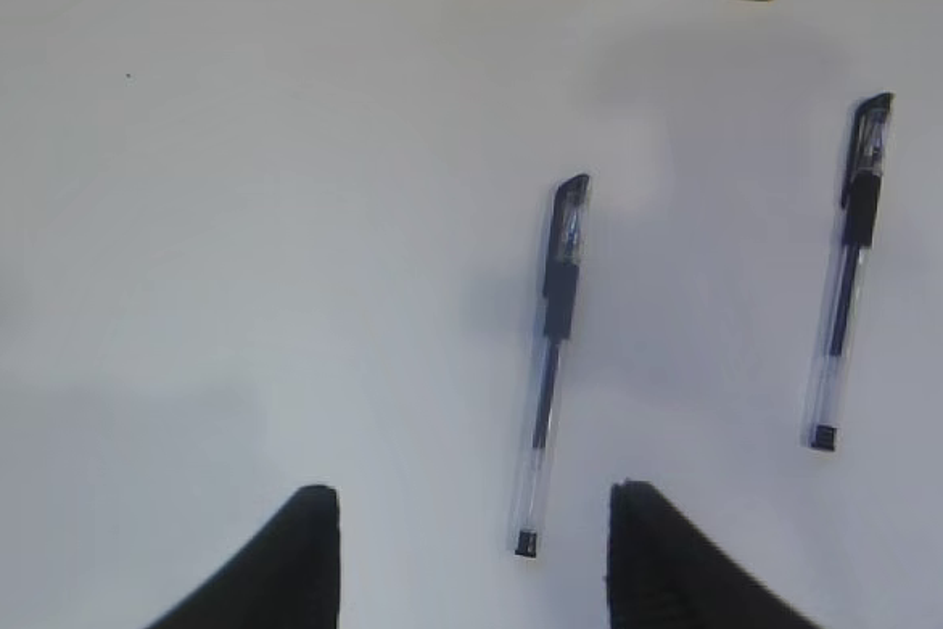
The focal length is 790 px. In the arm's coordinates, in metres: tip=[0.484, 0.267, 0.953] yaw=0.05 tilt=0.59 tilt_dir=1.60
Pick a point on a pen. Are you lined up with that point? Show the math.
Pen: at (864, 171)
Where the gripper would land: (459, 522)
Error right in the picture ≈ 0.161 m
Error up in the picture ≈ 0.140 m
Picture right, in the arm's axes = (cos(yaw), sin(yaw)) = (cos(0.05), sin(0.05)) = (0.999, 0.050)
Picture up, in the arm's axes = (-sin(yaw), cos(yaw)) = (-0.050, 0.999)
Move = error right * picture right + error up * picture up = 0.161 * (0.999, 0.050) + 0.140 * (-0.050, 0.999) = (0.154, 0.148) m
Target = tip + move = (0.484, 0.267) + (0.154, 0.148) = (0.638, 0.415) m
Distance to move = sqrt(0.154^2 + 0.148^2) = 0.214 m
Lined up (within 0.02 m)? 0.214 >= 0.02, so no
